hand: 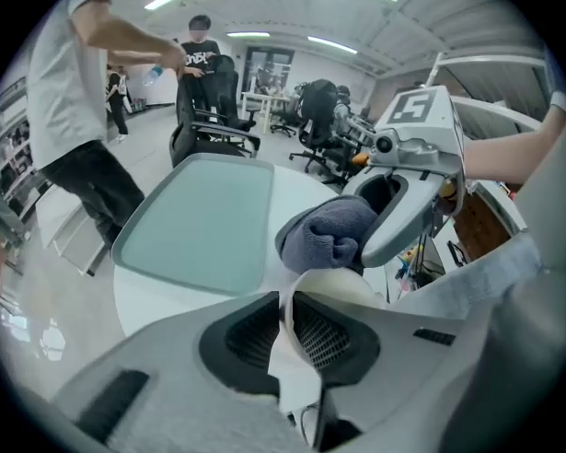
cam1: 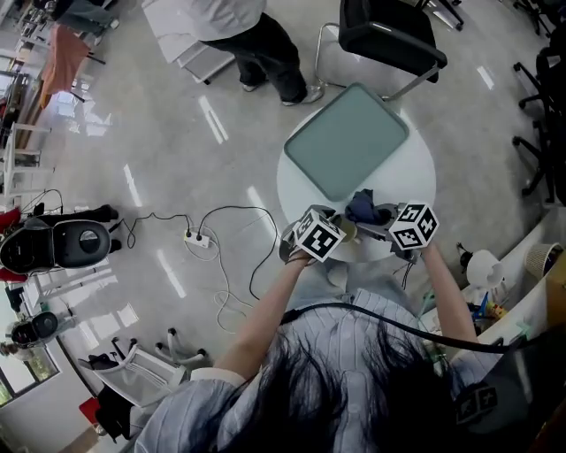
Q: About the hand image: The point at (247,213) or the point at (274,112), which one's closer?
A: The nearer to the camera, of the point at (274,112) and the point at (247,213), is the point at (247,213).
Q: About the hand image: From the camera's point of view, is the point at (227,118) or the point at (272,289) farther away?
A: Of the pair the point at (272,289) and the point at (227,118), the one farther out is the point at (227,118).
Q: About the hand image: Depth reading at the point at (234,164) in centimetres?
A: Seen from the camera, the point at (234,164) lies at a depth of 34.6 cm.
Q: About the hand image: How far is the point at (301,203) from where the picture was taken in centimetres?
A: The distance between the lens and the point at (301,203) is 30.0 cm.
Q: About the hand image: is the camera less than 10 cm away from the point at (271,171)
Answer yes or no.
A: No.
